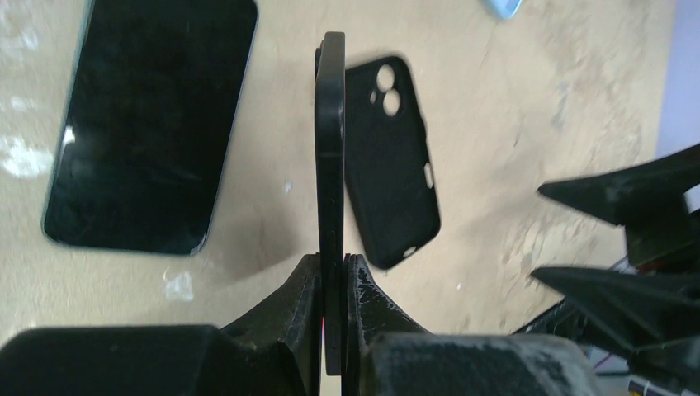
the surface at (650, 181) depth from viewpoint: 0.248 m
the surface at (461, 74) depth from viewpoint: 0.301 m
the surface at (300, 289) depth from viewpoint: 0.100 m
the surface at (659, 190) depth from viewpoint: 0.251 m
the surface at (659, 86) depth from viewpoint: 0.575 m
